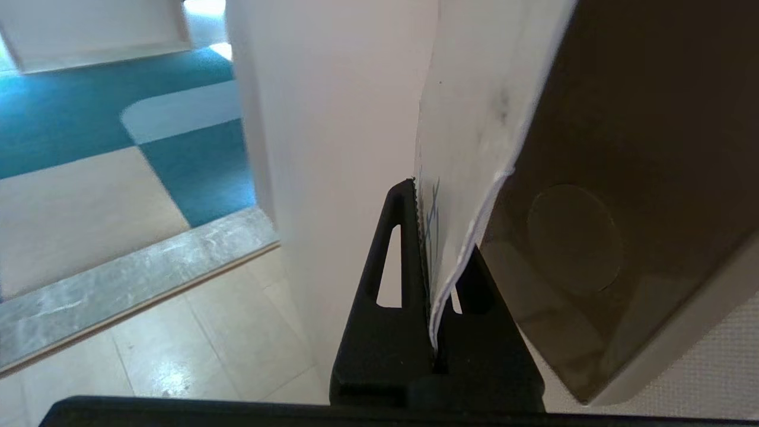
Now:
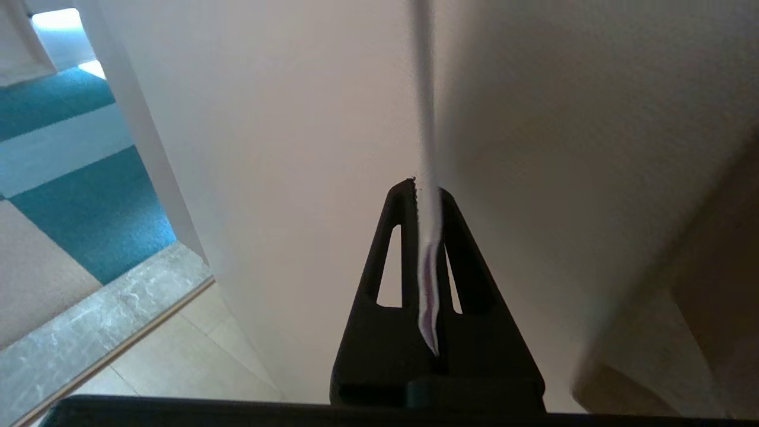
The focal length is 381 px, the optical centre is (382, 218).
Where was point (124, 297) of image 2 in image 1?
[204, 241]
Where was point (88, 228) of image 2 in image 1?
[189, 180]
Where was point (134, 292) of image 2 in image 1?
[213, 239]
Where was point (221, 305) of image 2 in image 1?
[280, 267]
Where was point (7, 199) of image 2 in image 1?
[137, 145]
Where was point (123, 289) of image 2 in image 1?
[205, 234]
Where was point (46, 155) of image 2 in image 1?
[172, 115]
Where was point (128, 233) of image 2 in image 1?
[219, 191]
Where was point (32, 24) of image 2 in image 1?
[183, 8]
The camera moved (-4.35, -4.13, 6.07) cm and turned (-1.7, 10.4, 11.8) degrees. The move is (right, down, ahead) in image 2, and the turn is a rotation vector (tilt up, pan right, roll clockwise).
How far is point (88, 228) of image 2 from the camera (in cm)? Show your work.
Same point in image 1: (189, 180)
Lens distortion: small
Corrected for the turn = (189, 180) rotated by (1.7, -10.4, -11.8) degrees = (86, 216)
Parallax in y = 216 - 228 = -12 px
Pixels from centre = 216 - 218 = -2 px
Depth = (focal length * move down - pixels from centre * move ahead) / parallax = (381 * (-4.13) - (-2) * 6.07) / (-12) = (-1573.53 - (-12.14)) / (-12) = -1561.39 / (-12) = 130.1 cm
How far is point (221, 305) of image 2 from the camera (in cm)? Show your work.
Same point in image 1: (280, 267)
Lens distortion: small
Corrected for the turn = (280, 267) rotated by (1.7, -10.4, -11.8) degrees = (215, 287)
Parallax in y = 287 - 305 = -18 px
Pixels from centre = 287 - 218 = 69 px
Depth = (focal length * move down - pixels from centre * move ahead) / parallax = (381 * (-4.13) - 69 * 6.07) / (-18) = (-1573.53 - 418.83) / (-18) = -1992.36 / (-18) = 110.7 cm
